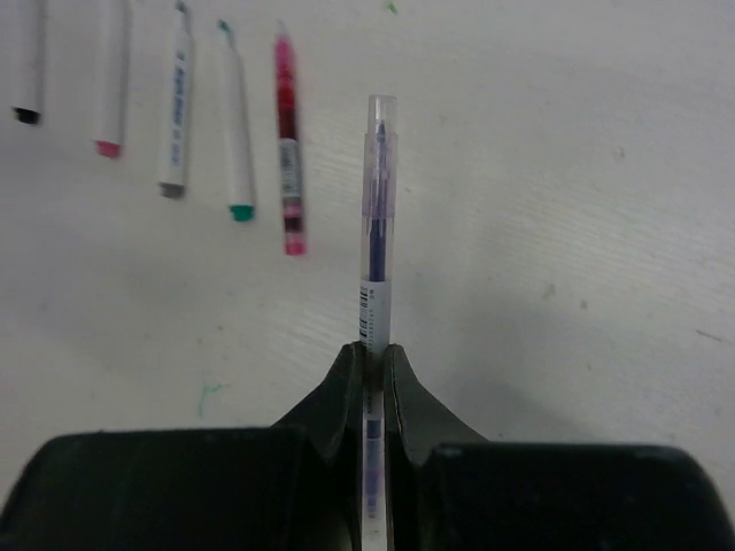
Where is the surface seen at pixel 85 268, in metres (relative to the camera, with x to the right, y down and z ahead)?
(-0.182, -0.009, 0.279)

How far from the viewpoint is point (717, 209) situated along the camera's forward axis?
180mm

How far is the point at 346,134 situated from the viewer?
0.228m

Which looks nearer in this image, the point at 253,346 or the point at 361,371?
the point at 361,371

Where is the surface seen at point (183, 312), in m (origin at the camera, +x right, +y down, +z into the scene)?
(-0.110, 0.017, 0.256)

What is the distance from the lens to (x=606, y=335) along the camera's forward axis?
0.627 feet

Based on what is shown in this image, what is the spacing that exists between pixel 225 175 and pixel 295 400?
128 millimetres

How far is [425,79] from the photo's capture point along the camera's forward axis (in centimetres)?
21.6

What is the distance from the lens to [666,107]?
0.185 metres

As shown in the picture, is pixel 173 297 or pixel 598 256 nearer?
pixel 598 256

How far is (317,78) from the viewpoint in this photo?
0.233 m

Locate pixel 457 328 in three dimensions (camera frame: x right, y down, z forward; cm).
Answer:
(3.8, 2.1, 21.0)

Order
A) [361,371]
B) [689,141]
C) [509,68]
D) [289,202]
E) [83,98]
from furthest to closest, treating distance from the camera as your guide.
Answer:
[83,98] > [289,202] > [509,68] > [689,141] > [361,371]

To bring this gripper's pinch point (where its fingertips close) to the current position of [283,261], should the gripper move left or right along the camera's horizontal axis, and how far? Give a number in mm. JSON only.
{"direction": "left", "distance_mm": 48}

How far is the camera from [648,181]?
0.187 m

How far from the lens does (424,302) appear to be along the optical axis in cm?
21.5

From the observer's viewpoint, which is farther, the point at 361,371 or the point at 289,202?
the point at 289,202

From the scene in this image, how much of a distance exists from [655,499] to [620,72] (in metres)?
0.209

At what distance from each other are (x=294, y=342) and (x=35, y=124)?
9.23 inches

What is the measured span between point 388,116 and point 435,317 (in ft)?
0.322

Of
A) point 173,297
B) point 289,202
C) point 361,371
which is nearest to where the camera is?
point 361,371

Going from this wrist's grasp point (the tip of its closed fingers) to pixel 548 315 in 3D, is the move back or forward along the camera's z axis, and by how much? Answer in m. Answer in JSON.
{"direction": "forward", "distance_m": 0.049}

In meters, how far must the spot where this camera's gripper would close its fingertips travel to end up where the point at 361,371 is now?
0.033

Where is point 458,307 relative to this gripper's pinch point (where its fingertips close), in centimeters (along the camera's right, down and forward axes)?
(3.9, -0.7, 6.1)

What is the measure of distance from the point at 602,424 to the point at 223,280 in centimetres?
19.9

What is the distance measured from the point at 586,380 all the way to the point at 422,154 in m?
0.126

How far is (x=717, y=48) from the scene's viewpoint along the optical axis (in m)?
0.180
